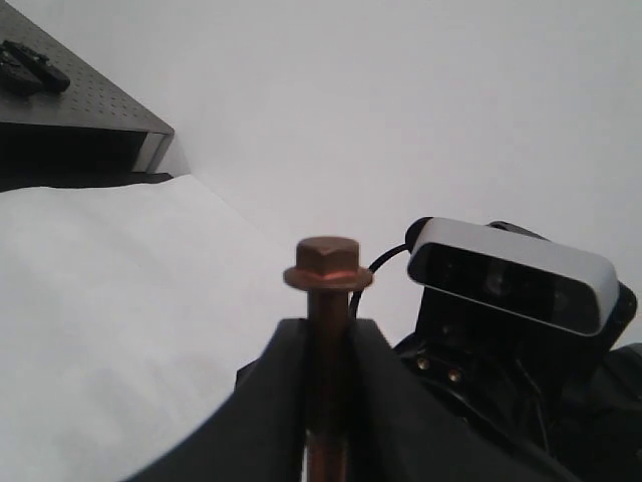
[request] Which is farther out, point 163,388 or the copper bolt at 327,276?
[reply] Point 163,388 sits farther back.
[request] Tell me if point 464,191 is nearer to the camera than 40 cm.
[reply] no
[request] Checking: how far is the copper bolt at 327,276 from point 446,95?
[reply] I'd say 62.7 cm.
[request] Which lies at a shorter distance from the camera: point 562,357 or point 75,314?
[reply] Point 562,357, I think.
